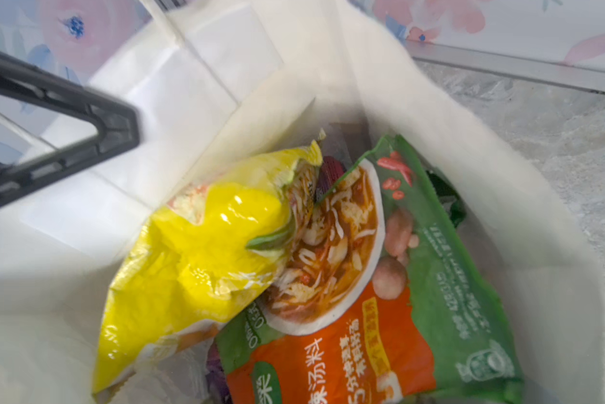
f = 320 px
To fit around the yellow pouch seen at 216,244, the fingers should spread 6 cm.
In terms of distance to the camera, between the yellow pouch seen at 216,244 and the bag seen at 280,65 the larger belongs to the bag.
